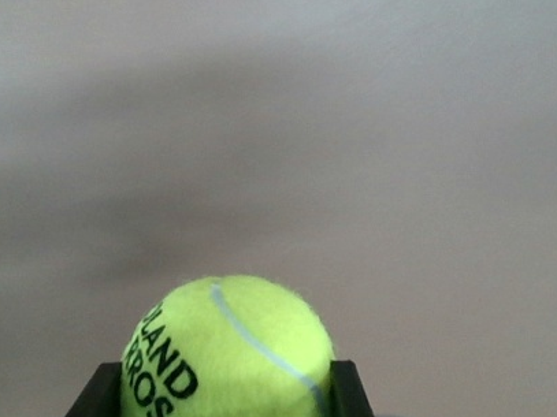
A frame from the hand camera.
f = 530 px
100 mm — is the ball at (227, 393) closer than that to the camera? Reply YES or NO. NO
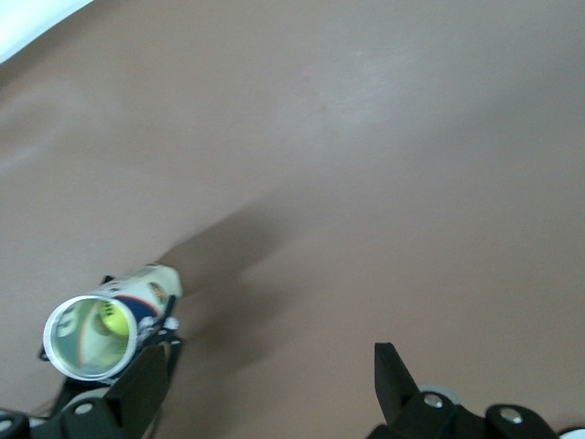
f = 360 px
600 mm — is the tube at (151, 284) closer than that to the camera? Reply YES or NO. YES
